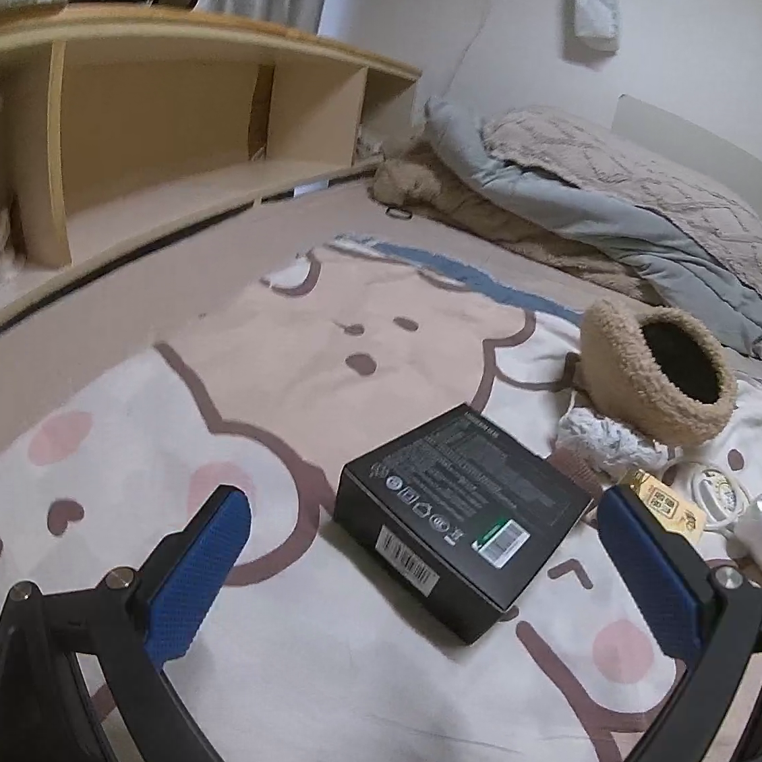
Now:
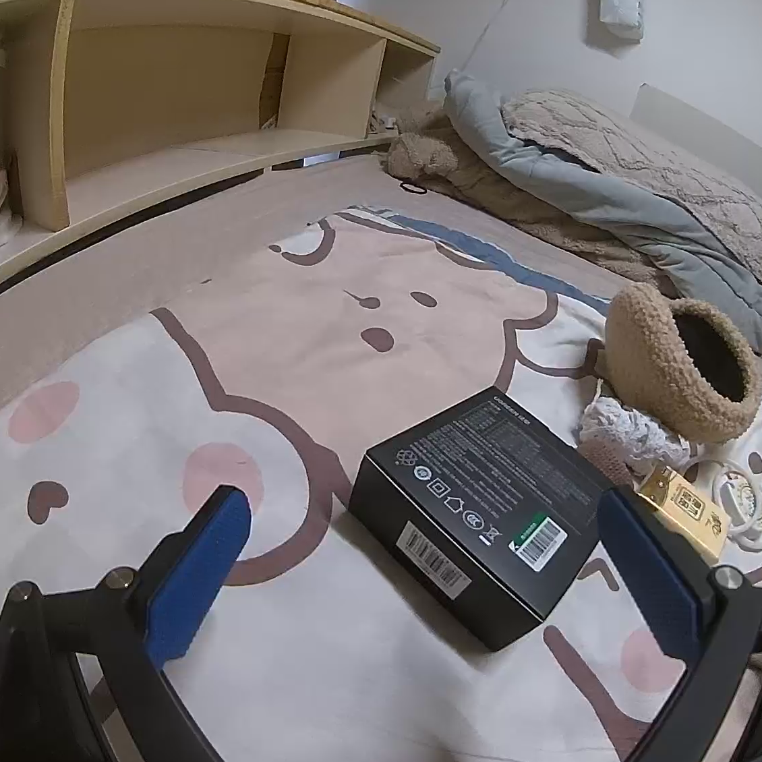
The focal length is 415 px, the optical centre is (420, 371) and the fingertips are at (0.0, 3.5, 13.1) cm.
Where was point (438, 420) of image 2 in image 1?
[410, 436]
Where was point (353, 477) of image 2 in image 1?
[336, 489]
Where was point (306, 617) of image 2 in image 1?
[296, 613]
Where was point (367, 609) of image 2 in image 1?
[350, 606]
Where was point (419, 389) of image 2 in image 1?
[399, 408]
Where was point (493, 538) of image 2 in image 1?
[458, 539]
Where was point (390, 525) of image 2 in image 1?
[368, 530]
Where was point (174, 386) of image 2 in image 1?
[176, 413]
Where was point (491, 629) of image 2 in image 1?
[463, 623]
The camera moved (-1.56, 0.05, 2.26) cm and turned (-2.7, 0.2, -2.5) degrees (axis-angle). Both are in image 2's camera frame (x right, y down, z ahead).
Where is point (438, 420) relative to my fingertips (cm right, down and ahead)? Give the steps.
Match in image 1: (410, 436)
Lens distortion: small
With the camera's turn undone = (410, 436) rotated by (2.7, -0.2, 2.5) degrees = (406, 416)
Disparity in x = 406 − 438 = -32 px
Pixels from centre = 406 − 420 = -14 px
Depth = (focal length × move right − pixels from centre × move ahead) / disparity = (415 × (-1.56) − (-14) × 2.26) / (-32) = (-647.4 − (-31.64)) / (-32) = -615.76 / (-32) = 19.2 cm
Right of the camera = (x − centre x) × depth / focal length = (438 − 420) × 19.2 / 415 = 0.8 cm
Down from the camera = (y − centre y) × depth / focal length = (420 − 371) × 19.2 / 415 = 2.3 cm
From the fingertips = (right, down, depth) − fingertips = (0.8, 2.3, 19.2) − (0.0, 3.5, 13.1) = (0.8, -1.2, 6.1) cm
Would closing now pinch that exact spot? no
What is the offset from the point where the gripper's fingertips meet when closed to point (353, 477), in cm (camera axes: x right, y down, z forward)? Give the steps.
Match in image 1: (336, 489)
Lens distortion: too large to triangulate
Estimated depth ≈ 20.3 cm
Right of the camera ≈ -3.4 cm
Down from the camera ≈ 5.3 cm
From the fingertips = (right, down, depth) − fingertips = (-3.4, 5.3, 20.3) − (0.0, 3.5, 13.1) = (-3.4, 1.8, 7.2) cm
Would closing now pinch that exact spot? no
